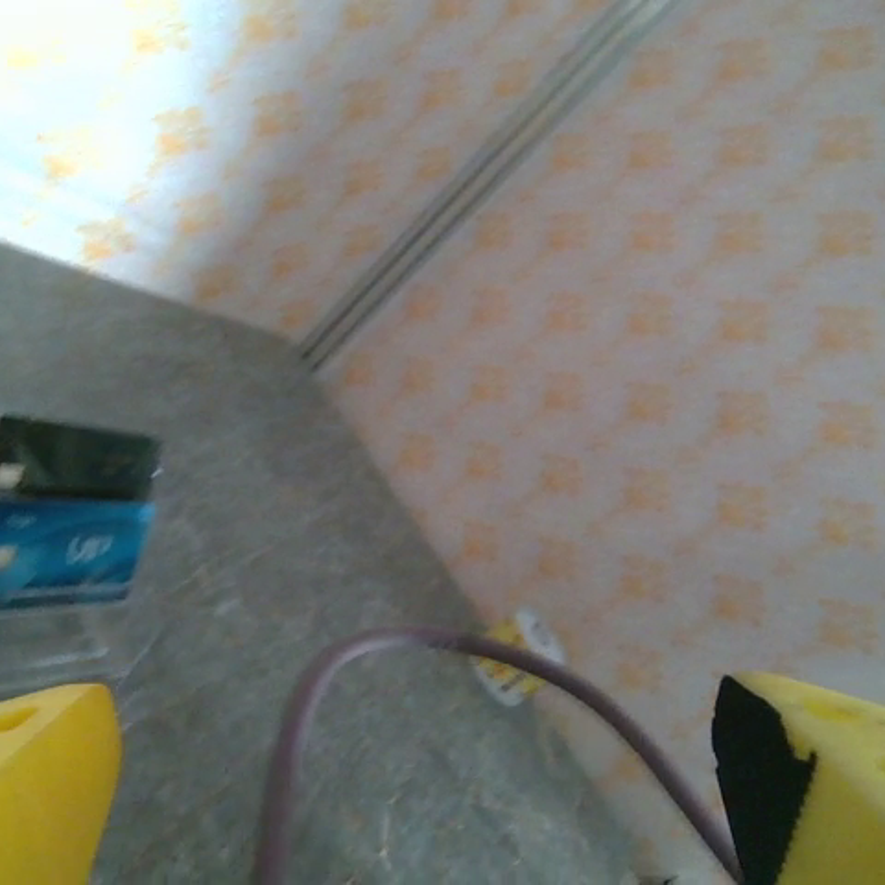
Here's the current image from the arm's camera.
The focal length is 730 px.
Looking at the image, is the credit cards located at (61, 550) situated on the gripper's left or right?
Left, as far as I can tell.

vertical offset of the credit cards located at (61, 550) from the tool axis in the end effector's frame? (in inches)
It's 4.7 in down in the gripper's frame.

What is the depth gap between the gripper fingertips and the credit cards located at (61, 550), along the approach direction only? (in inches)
Around 8.3 in to go.

